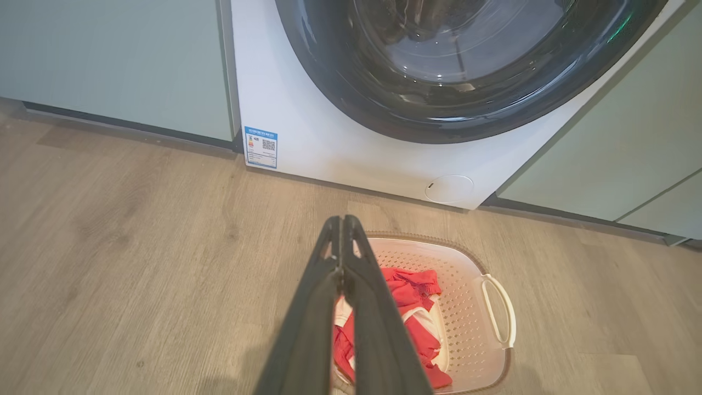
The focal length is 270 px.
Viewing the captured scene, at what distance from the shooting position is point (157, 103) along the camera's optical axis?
52.7cm

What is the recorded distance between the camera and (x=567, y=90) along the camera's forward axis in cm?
39.5

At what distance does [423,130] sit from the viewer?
1.558 ft

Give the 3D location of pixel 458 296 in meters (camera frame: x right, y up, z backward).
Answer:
(0.207, -0.203, -0.508)

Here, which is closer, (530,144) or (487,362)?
(487,362)

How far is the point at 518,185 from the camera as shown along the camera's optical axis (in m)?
0.65

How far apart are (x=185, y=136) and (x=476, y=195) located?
0.71 m

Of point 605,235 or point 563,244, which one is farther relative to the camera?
point 605,235

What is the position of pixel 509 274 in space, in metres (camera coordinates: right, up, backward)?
(0.402, -0.212, -0.668)

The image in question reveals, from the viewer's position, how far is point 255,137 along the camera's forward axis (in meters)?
0.57

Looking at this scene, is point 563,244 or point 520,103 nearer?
point 520,103

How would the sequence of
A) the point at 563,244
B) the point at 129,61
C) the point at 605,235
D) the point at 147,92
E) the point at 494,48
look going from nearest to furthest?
1. the point at 494,48
2. the point at 129,61
3. the point at 147,92
4. the point at 563,244
5. the point at 605,235

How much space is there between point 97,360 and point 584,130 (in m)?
0.94

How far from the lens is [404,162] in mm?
593

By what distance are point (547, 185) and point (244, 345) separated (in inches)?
29.26

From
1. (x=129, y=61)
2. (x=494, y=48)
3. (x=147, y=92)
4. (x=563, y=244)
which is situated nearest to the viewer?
(x=494, y=48)

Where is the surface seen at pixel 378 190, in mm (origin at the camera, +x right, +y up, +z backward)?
(73, -1, -684)

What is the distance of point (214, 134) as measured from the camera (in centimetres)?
58.7

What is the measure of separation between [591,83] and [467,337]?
1.475 feet

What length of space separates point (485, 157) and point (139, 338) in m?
0.71

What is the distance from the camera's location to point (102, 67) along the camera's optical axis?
466 millimetres

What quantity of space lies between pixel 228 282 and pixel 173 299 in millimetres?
92

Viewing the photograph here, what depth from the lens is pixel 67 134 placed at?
62.5cm
